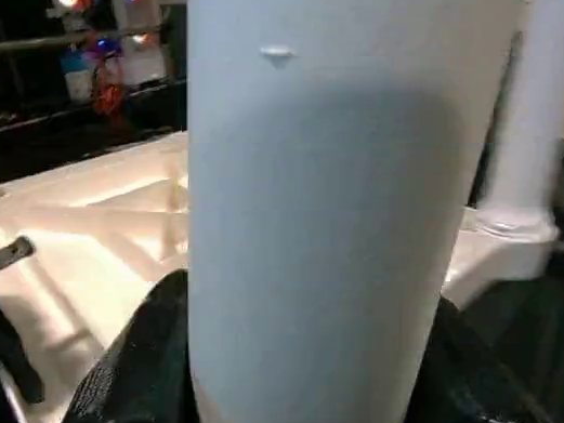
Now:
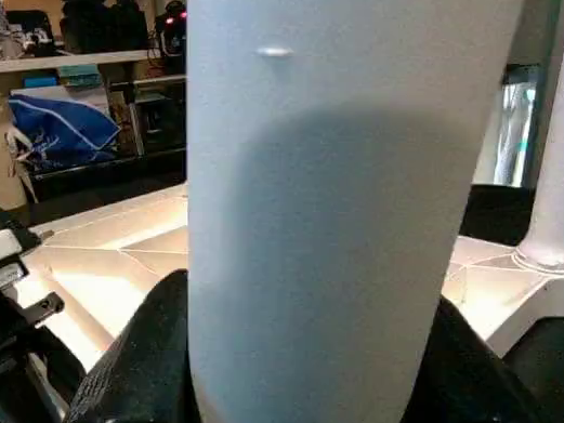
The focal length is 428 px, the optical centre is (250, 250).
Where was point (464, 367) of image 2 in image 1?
on the gripper
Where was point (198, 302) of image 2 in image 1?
on the gripper
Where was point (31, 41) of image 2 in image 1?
out of view
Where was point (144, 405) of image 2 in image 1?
on the gripper
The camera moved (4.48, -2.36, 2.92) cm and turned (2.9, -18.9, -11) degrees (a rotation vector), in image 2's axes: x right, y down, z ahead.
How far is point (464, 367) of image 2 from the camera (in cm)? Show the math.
Match in image 1: it moves with the camera, so can't triangulate
Depth by eye ≈ 6.5 cm
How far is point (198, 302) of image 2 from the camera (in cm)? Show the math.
Match in image 1: it moves with the camera, so can't triangulate
Depth by eye ≈ 6.3 cm
